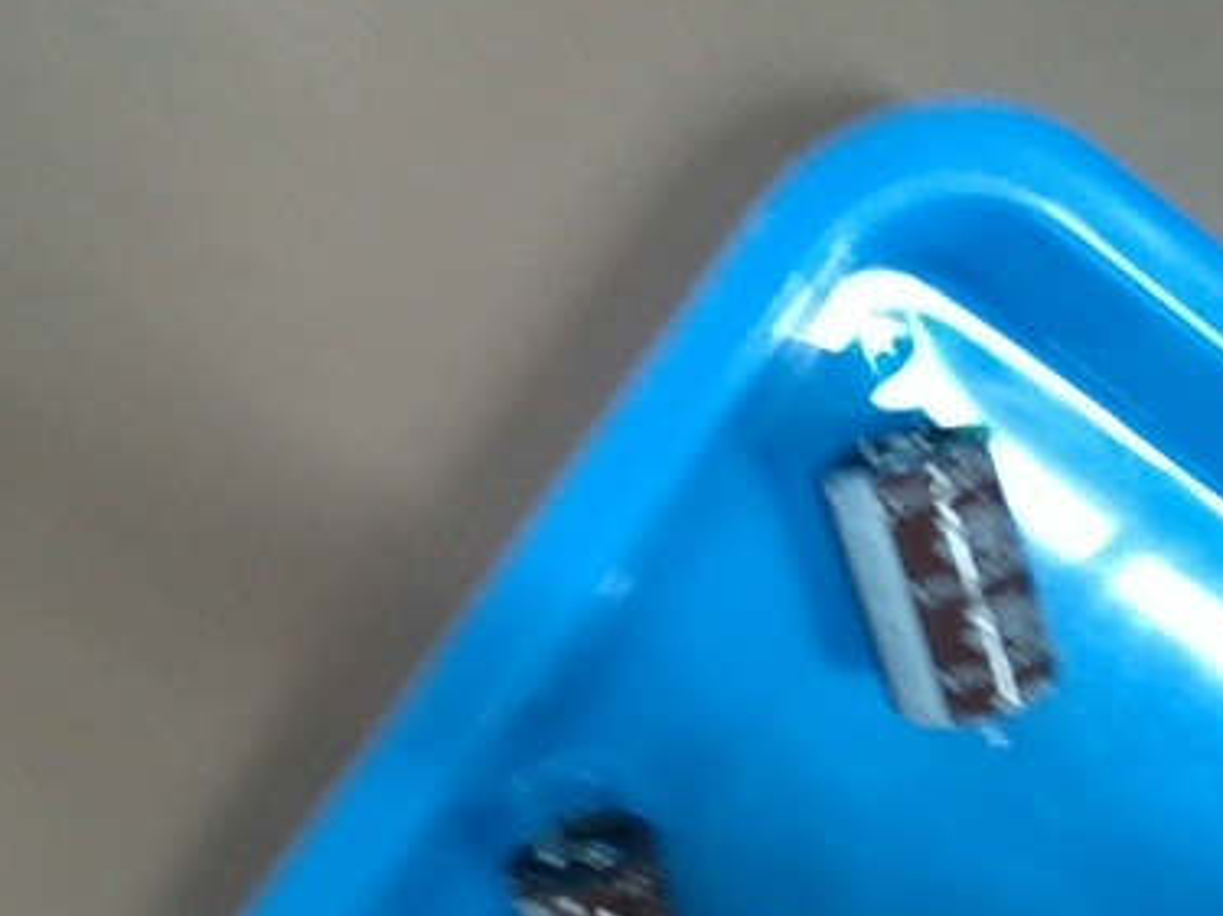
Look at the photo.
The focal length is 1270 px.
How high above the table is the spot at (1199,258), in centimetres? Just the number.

3.5

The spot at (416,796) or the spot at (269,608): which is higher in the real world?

spot at (416,796)

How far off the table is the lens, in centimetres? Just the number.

23.1

